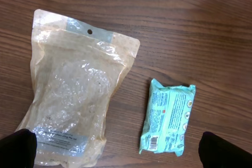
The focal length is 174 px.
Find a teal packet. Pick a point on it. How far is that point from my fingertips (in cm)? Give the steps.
Where the fingertips would meet: at (113, 139), depth ≈ 9.5 cm
Teal packet: at (168, 117), depth ≈ 28.0 cm
Forward = object depth - fingertip depth = 28.0 - 9.5 = 18.5 cm
Right of the fingertips ≈ 8.6 cm
Down from the fingertips ≈ 3.0 cm
Straight-line distance = √(forward² + right² + down²) = √(18.5² + 8.6² + 3.0²) = 20.6 cm
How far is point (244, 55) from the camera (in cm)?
31.7
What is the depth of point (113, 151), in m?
0.298
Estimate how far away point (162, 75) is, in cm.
29.9
